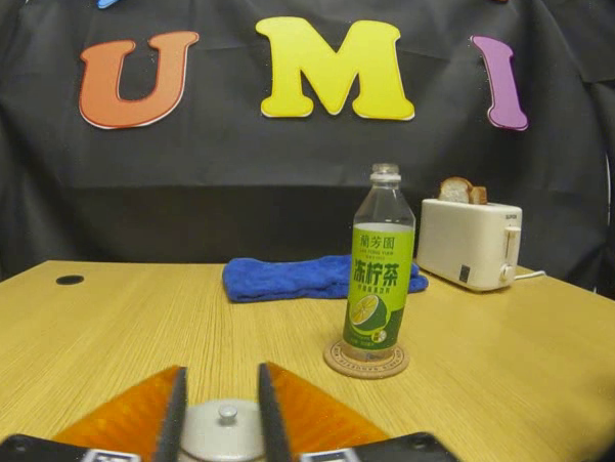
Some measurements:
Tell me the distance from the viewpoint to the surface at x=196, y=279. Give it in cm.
55.2 centimeters
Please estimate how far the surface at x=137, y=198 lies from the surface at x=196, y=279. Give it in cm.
25.7 centimeters
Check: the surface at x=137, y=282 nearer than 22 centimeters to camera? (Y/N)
N
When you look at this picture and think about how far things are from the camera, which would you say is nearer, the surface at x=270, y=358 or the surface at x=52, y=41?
the surface at x=270, y=358
